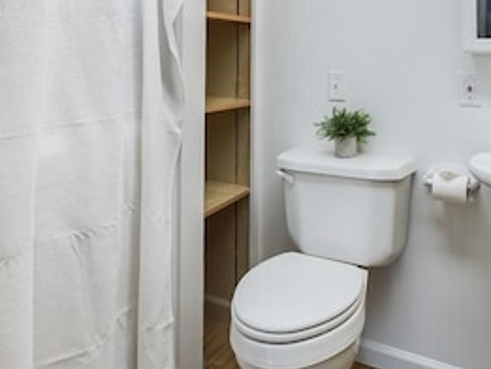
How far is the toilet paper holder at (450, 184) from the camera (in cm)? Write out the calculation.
Endpoints: (422, 175), (476, 193)
Real span ≈ 18.5 cm
Span in the image = √((476 − 422)² + (193 − 175)²) = 57 px
Focal length ≈ 510 px
Depth = focal length × real span ÷ span in the image = 510 × 18.5 ÷ 57 = 165.5 cm
